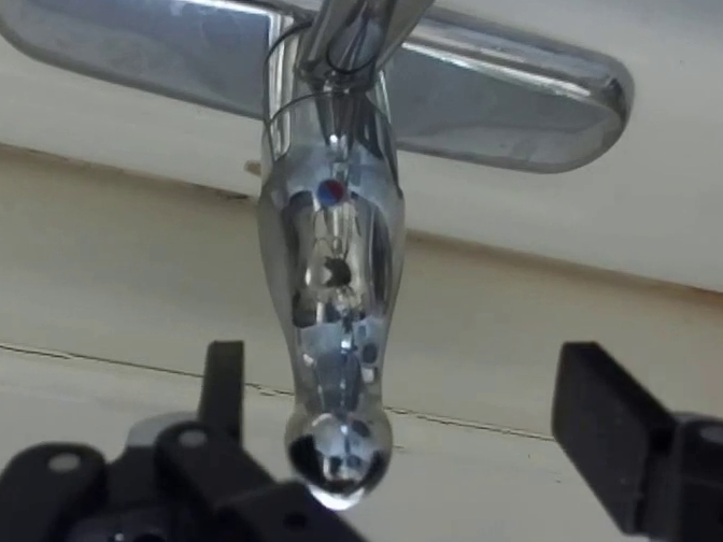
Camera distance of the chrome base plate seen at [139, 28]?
29.0 centimeters
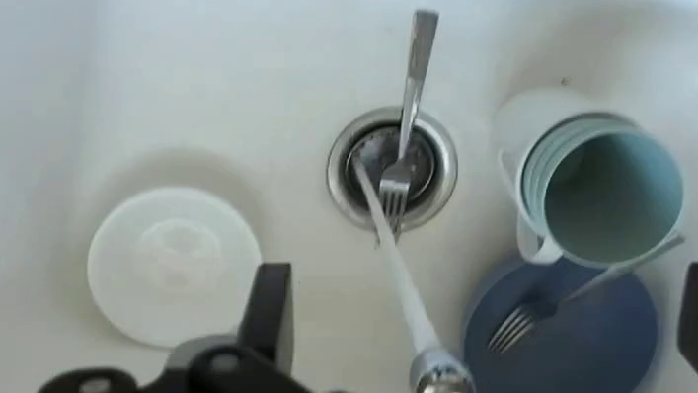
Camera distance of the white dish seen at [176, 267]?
61.0 centimeters
